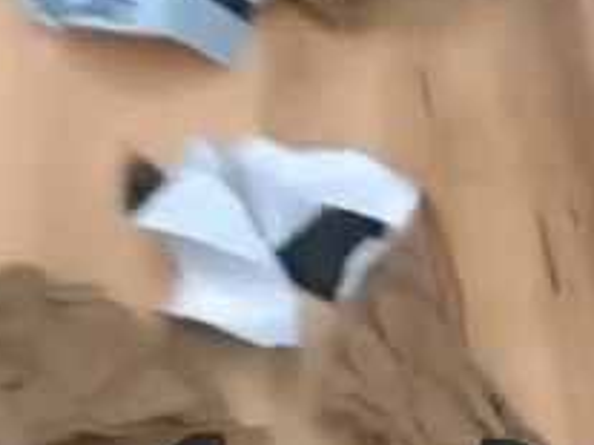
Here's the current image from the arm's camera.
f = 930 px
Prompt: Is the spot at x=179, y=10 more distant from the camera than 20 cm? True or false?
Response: True

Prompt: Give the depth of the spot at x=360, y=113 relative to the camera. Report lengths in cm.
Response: 35.5

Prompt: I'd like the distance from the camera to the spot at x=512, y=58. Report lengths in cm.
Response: 36.7

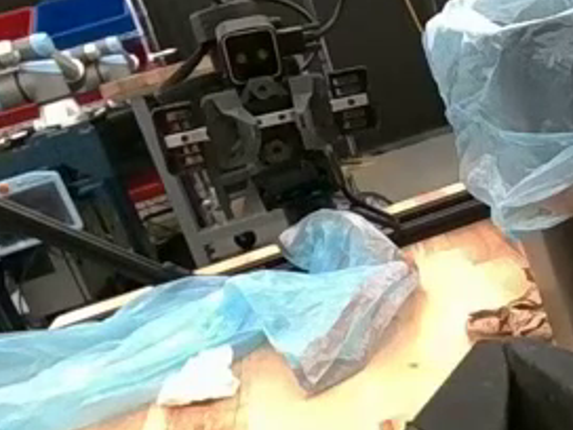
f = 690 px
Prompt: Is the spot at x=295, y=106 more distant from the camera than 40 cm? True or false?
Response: True

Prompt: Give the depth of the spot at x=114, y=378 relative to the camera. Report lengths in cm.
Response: 61.8

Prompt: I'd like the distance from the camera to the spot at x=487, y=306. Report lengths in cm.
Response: 55.0

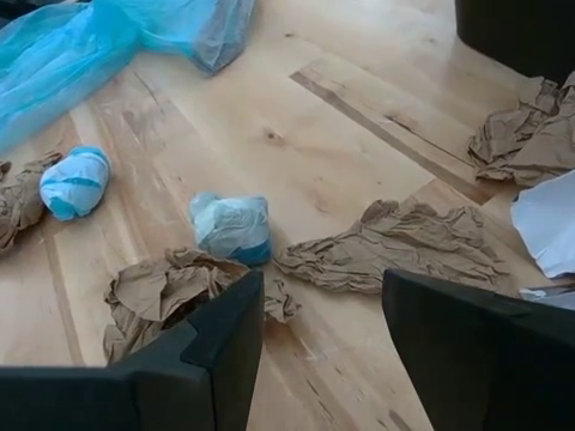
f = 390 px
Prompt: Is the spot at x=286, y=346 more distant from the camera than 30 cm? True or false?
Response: False

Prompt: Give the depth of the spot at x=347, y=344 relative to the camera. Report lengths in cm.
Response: 18.1

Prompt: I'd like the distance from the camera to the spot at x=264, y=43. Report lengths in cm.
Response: 37.8

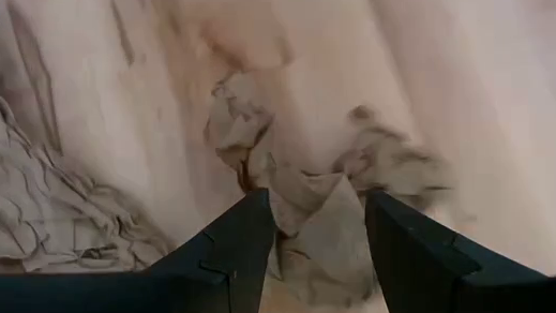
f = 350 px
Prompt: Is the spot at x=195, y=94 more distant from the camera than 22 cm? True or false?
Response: False

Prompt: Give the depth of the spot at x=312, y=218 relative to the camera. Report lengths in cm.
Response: 12.2

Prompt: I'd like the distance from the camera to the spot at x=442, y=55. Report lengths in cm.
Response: 14.9

